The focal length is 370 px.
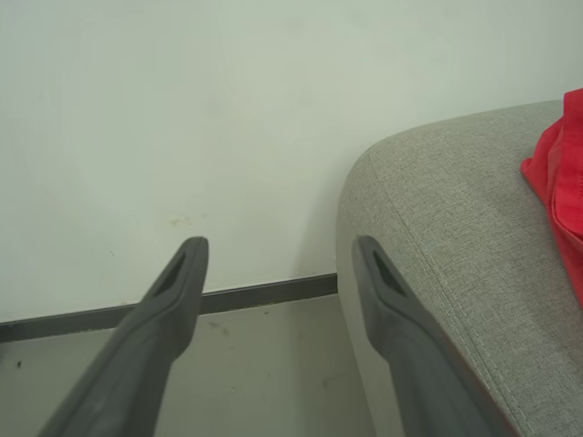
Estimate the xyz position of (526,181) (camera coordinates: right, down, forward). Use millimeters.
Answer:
(178, -28, 272)

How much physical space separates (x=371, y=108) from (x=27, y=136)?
0.47 m

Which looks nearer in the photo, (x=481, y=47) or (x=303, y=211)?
(x=481, y=47)

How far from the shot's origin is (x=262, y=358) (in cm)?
59.8

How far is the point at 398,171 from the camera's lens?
1.163 feet

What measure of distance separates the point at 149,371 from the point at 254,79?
1.458ft

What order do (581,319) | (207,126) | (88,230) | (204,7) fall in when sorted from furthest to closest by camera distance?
(88,230)
(207,126)
(204,7)
(581,319)

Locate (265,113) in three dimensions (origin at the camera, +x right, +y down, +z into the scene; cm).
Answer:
(-3.5, -13.9, 48.8)

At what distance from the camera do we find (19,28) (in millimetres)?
419

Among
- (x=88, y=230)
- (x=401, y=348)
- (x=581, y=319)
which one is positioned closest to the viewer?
(x=401, y=348)

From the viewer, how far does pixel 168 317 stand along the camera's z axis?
80 millimetres

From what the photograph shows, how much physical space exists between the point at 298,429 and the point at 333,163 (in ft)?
1.26

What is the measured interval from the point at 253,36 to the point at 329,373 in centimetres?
48.7

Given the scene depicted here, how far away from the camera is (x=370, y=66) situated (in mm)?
460

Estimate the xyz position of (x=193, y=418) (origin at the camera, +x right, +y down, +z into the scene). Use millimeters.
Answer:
(-148, 303, 530)

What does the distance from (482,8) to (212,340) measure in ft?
2.07

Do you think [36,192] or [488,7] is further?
[36,192]

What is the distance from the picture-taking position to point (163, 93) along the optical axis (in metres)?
0.47

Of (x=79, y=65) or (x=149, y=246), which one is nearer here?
(x=79, y=65)

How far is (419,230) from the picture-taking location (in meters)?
0.28

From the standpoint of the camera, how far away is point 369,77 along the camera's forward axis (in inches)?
18.43

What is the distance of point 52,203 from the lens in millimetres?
545

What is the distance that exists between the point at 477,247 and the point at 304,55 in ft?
1.06
